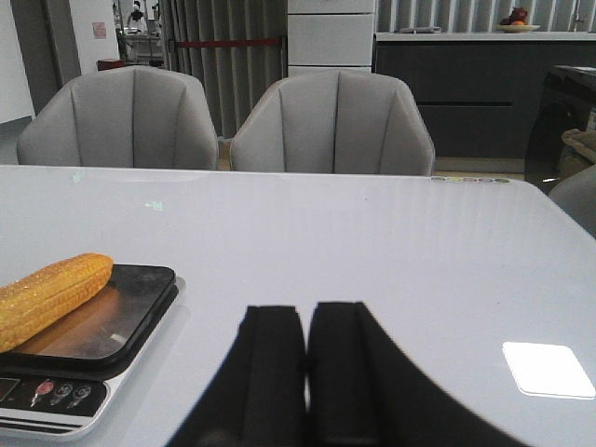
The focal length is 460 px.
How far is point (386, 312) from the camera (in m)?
0.460
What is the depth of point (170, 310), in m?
0.450
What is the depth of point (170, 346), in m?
0.409
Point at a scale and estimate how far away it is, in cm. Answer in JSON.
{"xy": [62, 376], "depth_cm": 34.3}
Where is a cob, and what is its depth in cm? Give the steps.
Pixel: (33, 302)
Edges: (35, 273), (62, 315)
Size in the image = sqrt((62 - 35)^2 + (315 - 273)^2) = 50 px
True size: about 4.2 cm
Distance = focal length * true size / size in the image = 460 * 4.2 / 50 = 38.6 cm
